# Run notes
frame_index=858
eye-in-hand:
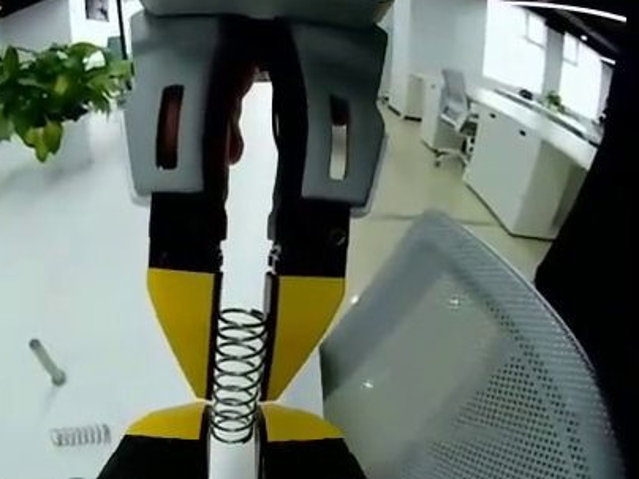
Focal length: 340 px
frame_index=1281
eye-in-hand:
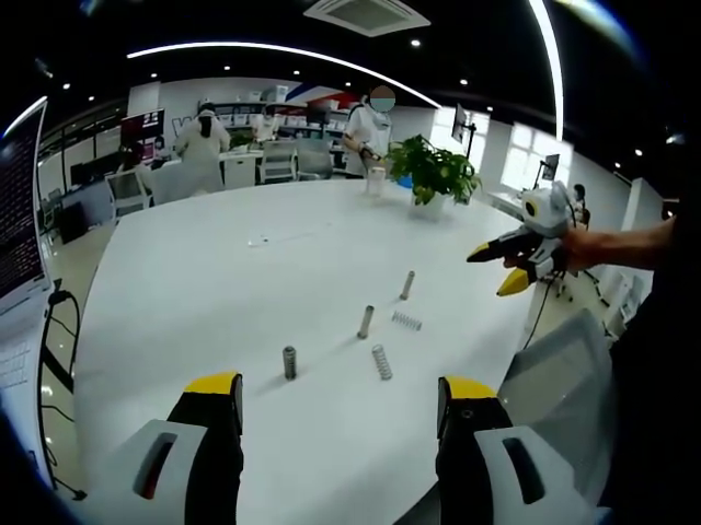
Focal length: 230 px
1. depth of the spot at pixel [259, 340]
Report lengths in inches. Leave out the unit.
12.2
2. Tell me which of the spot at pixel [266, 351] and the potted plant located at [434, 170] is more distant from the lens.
potted plant located at [434, 170]
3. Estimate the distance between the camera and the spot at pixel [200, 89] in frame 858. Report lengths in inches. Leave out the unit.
3.5
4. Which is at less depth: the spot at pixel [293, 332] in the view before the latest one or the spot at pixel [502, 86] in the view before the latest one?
spot at pixel [293, 332] in the view before the latest one
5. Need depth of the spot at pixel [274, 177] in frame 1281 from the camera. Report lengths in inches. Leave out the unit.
110.1
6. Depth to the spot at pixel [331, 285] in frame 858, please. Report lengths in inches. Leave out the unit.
4.0
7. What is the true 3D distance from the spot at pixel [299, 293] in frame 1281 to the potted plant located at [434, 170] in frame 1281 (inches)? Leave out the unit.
26.5
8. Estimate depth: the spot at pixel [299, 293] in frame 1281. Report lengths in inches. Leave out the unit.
16.2
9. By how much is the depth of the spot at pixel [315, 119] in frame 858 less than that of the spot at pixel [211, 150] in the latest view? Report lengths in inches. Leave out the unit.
71.1
